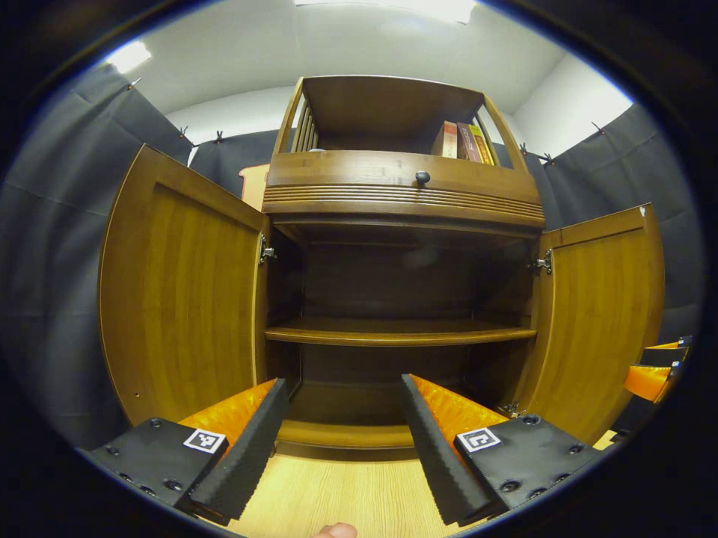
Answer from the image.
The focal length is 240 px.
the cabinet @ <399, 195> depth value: 0.401 m
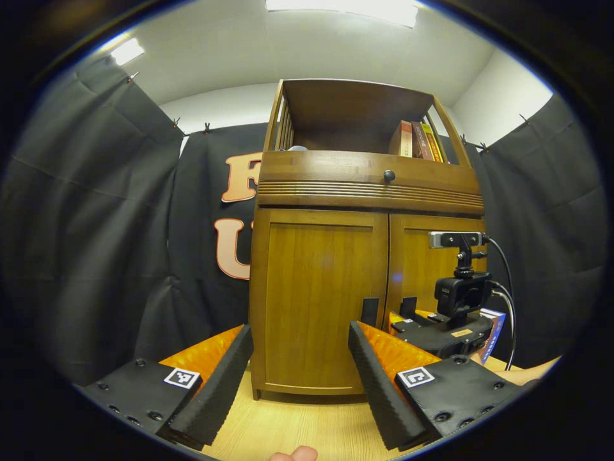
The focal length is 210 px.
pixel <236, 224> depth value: 0.935 m
